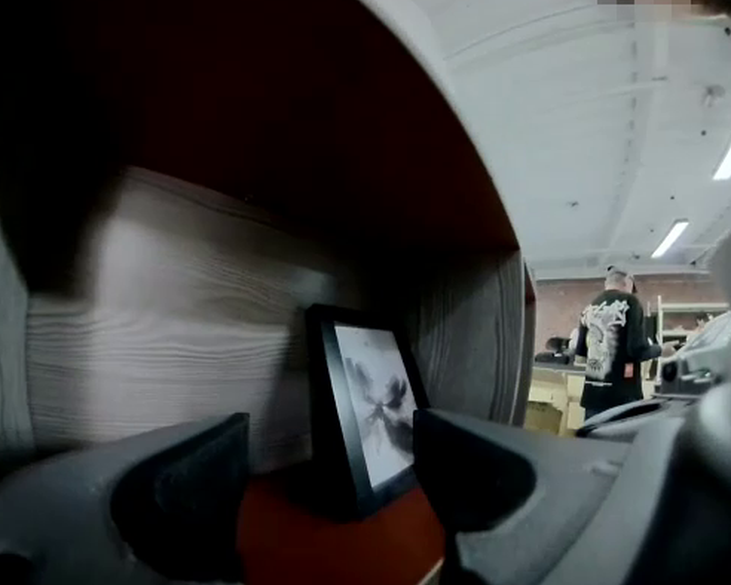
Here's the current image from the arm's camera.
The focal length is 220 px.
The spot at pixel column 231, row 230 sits 12.8 centimeters from the camera.
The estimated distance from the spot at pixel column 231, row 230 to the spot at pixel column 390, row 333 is 16.4 centimeters.
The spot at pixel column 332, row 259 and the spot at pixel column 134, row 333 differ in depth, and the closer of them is the spot at pixel column 134, row 333.
